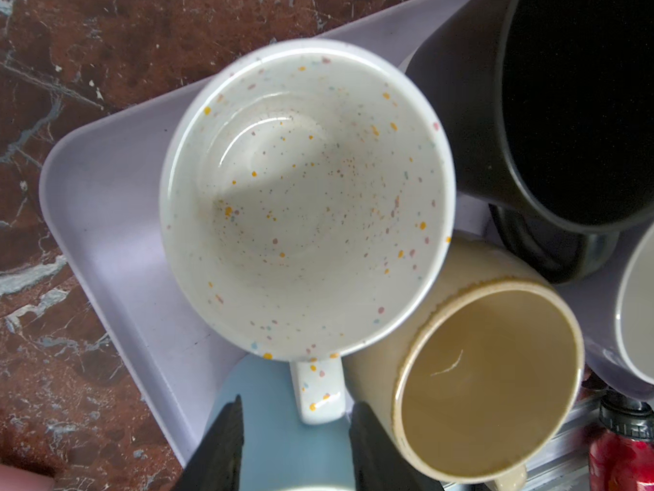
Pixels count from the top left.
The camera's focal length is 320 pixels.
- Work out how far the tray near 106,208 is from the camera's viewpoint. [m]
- around 0.163 m
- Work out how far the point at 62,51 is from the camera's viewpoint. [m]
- around 0.146 m
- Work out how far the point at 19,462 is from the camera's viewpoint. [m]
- around 0.185 m
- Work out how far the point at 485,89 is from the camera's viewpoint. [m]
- around 0.096 m
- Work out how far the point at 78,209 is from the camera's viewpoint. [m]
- around 0.157 m
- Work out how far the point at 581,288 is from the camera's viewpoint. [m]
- around 0.159 m
